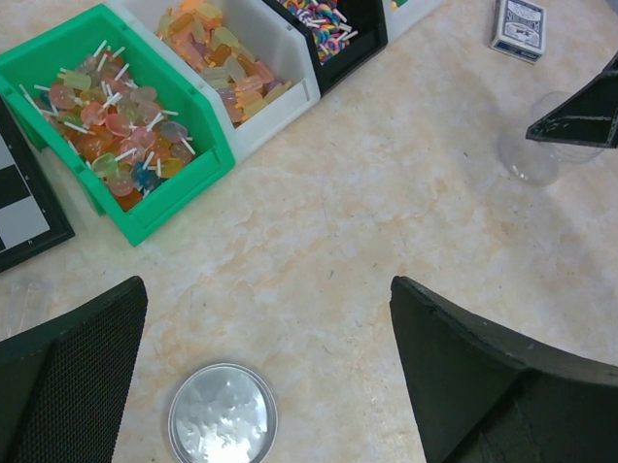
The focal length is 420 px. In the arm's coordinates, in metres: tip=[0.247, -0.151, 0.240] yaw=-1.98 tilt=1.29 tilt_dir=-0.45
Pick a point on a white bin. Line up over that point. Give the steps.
White bin: at (268, 36)
Spot straight below the gripper: (227, 362)
Gap right in the image ≈ 0.022 m
Gap up in the image ≈ 0.305 m
Image right, in the arm's axes = (cos(yaw), sin(yaw)) = (cos(-1.98), sin(-1.98)) = (-0.398, -0.917)
Image up, in the arm's axes = (-sin(yaw), cos(yaw)) = (0.917, -0.398)
Move = gap right · image right + gap up · image up = 0.022 · (-0.398, -0.917) + 0.305 · (0.917, -0.398) = (0.271, -0.142) m
Goal = tip + move = (0.247, -0.151) + (0.271, -0.142) = (0.518, -0.293) m
Distance to move = √(0.271² + (-0.142)²) = 0.306 m
Already lined up (within 0.02 m)? 0.306 ≥ 0.02, so no
